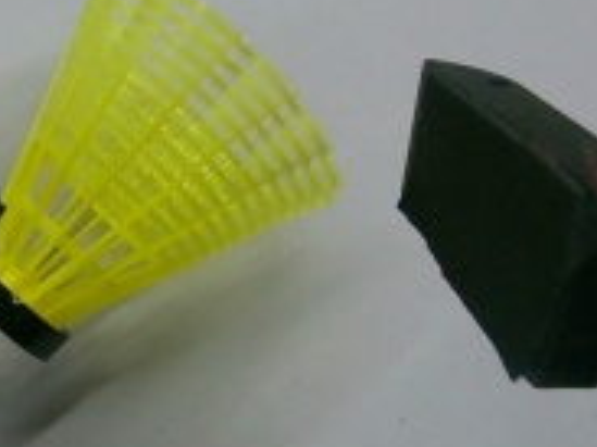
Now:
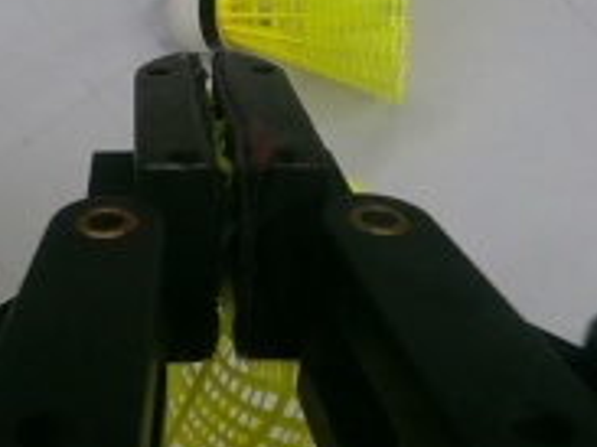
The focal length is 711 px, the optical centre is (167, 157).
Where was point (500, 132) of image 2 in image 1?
out of view
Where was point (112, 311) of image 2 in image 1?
on the gripper
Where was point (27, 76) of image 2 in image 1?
out of view
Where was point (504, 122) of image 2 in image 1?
out of view
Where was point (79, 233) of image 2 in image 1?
on the gripper
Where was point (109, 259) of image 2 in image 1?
on the gripper
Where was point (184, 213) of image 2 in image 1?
on the gripper
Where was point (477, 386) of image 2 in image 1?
on the gripper
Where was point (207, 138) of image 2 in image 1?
on the gripper
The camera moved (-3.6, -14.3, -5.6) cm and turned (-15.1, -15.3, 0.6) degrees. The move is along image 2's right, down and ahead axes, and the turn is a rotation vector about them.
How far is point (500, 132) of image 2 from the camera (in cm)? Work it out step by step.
Match in image 1: out of view, so can't triangulate
Estimated depth ≈ 23.7 cm
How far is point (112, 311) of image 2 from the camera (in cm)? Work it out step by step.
Match in image 1: it moves with the camera, so can't triangulate
Estimated depth ≈ 6.5 cm
